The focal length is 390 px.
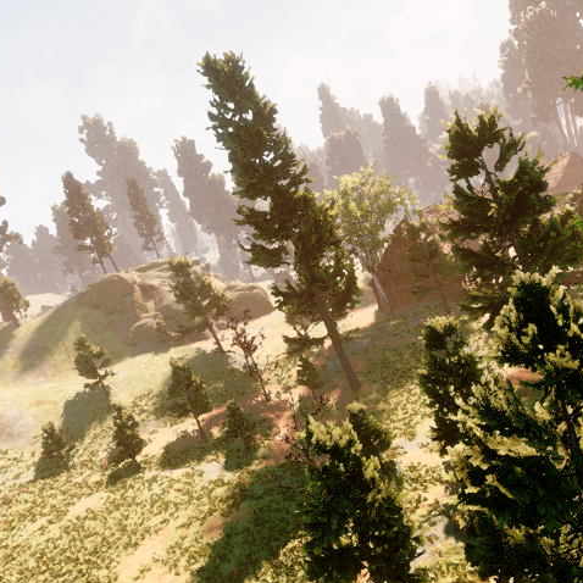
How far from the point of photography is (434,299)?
39.2m

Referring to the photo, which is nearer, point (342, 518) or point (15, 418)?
point (342, 518)

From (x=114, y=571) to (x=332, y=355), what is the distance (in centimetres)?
2227

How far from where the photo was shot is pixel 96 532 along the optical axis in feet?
63.0

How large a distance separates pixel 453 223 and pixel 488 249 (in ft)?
8.76

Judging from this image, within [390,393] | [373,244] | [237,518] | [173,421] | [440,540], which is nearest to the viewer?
[440,540]

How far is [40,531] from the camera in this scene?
19998 mm

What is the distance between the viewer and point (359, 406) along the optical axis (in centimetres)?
1636

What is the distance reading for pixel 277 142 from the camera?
26.6m

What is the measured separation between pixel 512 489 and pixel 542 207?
50.9 feet

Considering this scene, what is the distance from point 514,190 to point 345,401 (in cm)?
1748

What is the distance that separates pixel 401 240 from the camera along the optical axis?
39606 mm

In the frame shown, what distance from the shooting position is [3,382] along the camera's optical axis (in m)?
42.8

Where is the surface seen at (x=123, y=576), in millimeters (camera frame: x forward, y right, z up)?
(16330, -6918, -11790)

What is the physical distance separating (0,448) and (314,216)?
2989cm

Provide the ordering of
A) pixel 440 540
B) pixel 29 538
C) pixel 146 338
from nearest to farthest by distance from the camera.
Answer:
pixel 440 540 → pixel 29 538 → pixel 146 338

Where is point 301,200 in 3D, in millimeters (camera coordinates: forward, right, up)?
(23993, 669, 5583)

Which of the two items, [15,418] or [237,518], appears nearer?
[237,518]

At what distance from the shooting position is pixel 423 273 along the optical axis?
3359 centimetres

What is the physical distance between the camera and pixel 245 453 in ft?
83.0

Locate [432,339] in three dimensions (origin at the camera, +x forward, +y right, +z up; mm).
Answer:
(14114, 5165, -1761)

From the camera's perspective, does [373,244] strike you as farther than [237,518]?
Yes

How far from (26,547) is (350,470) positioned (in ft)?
60.5
